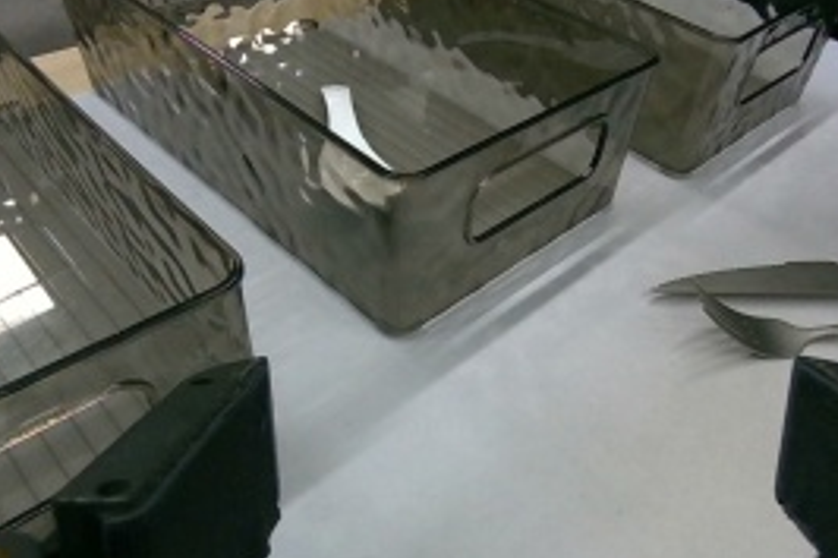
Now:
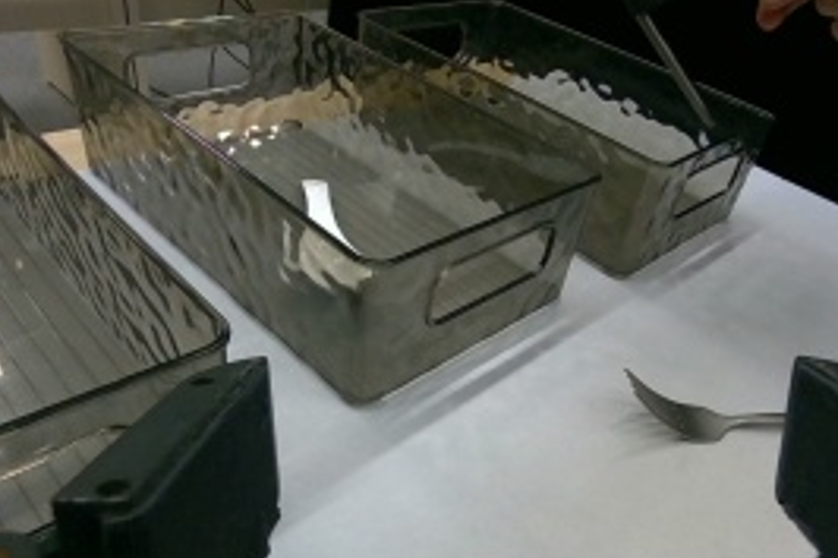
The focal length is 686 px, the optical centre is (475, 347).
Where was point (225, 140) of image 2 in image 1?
[236, 47]
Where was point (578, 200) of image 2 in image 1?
[631, 89]
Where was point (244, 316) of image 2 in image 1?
[267, 243]
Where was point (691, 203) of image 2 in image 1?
[759, 85]
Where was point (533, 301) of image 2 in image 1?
[583, 208]
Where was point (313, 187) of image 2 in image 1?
[334, 94]
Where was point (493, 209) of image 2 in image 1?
[534, 106]
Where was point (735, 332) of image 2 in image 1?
[811, 231]
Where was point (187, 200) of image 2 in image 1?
[195, 117]
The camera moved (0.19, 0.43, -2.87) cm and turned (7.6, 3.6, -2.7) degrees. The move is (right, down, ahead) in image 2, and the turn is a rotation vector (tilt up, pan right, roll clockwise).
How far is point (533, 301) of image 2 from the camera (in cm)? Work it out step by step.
In image 1: (583, 208)
Lens distortion: small
Corrected for the turn = (583, 208) rotated by (-7.6, -3.6, 2.7) degrees = (542, 306)
Parallax in x = 542 - 533 = 9 px, too small to triangulate
Depth ~ 36.2 cm
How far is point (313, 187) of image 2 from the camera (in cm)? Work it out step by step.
In image 1: (334, 94)
Lens distortion: small
Corrected for the turn = (334, 94) rotated by (-7.6, -3.6, 2.7) degrees = (305, 183)
Parallax in x = 305 - 313 = -8 px, too small to triangulate
Depth ~ 40.9 cm
